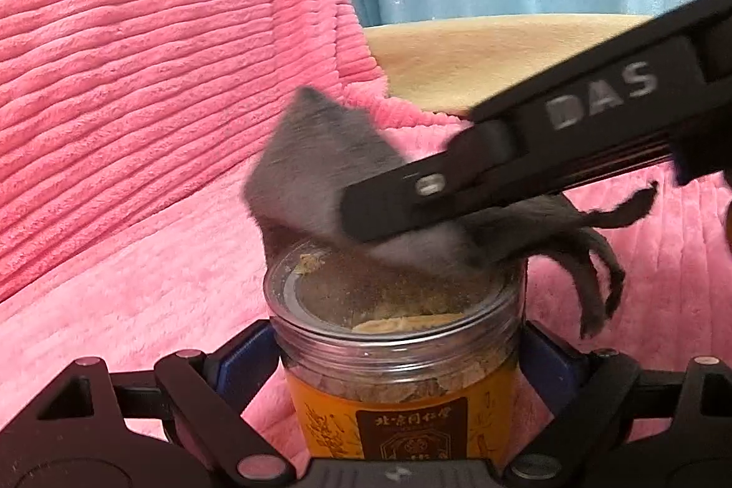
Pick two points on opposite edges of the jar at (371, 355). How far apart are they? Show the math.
True size ≈ 6.8 cm
Opposite edges: (280, 345), (515, 371)
Size in pixels = √((515 − 280)² + (371 − 345)²) = 236 px
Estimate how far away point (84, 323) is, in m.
0.290
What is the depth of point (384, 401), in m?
0.117
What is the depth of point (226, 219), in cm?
43.2
